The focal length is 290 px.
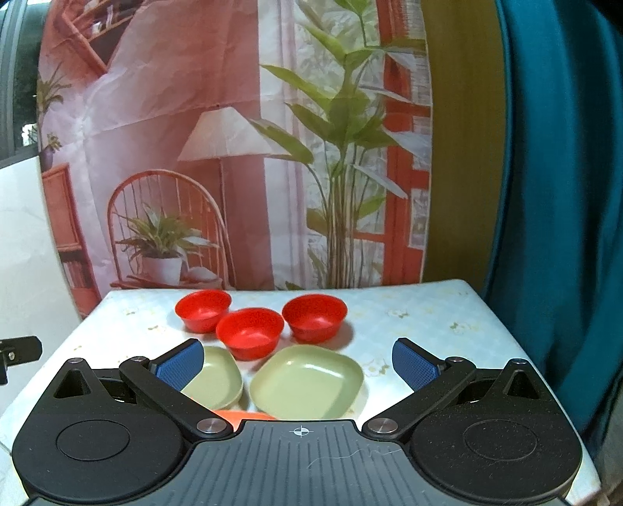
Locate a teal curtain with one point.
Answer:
(552, 194)

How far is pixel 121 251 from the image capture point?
0.80m

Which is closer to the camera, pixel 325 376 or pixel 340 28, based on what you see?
pixel 325 376

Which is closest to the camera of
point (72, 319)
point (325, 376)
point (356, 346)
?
point (325, 376)

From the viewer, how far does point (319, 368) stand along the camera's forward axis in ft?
1.43

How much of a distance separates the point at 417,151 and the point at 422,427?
0.67 m

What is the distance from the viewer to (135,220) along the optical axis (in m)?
0.74

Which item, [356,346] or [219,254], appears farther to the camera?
[219,254]

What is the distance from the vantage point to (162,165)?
66.7 cm

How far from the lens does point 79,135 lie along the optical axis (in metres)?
0.64

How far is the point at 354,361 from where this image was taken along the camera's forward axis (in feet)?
1.35

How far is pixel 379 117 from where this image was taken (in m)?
0.57

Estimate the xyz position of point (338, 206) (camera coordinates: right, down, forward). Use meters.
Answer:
(0.088, -0.156, 0.670)

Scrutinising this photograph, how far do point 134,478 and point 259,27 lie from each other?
77.6 cm

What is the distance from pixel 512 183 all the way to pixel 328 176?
18.18 inches

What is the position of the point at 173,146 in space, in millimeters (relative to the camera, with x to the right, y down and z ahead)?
(-327, -322, 643)

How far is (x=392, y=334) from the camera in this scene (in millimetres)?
508

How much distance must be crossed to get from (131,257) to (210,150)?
1.404 ft
